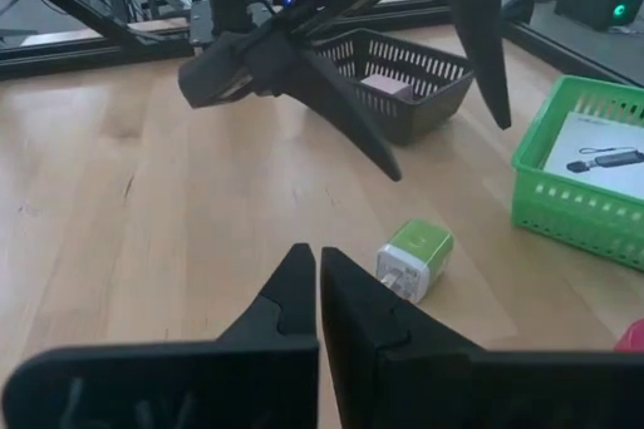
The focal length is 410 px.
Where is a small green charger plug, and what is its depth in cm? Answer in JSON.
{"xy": [416, 256], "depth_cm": 23.7}
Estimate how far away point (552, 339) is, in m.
0.23
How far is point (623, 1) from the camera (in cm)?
284.6
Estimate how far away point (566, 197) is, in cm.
25.1
